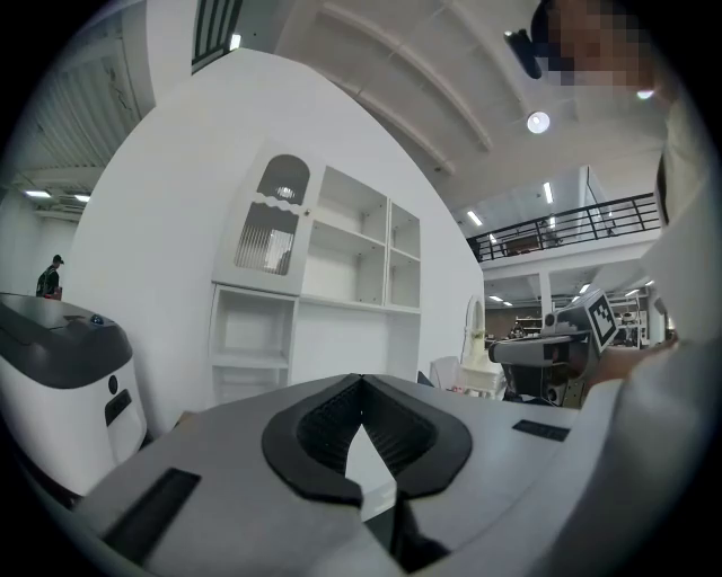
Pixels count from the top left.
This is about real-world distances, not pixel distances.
the spot at pixel 334,275 to the spot at pixel 384,177 dist ... 99 centimeters
the spot at pixel 446,245 to the spot at pixel 439,228 dist ... 20 centimeters
the spot at pixel 346,151 to the spot at pixel 278,167 dist ... 79 centimeters
sensor-to-spot at pixel 334,275 distance ... 95 centimeters
the spot at pixel 384,177 range from camera ... 127 centimeters
the spot at pixel 346,151 depth from viewpoint ... 108 centimeters
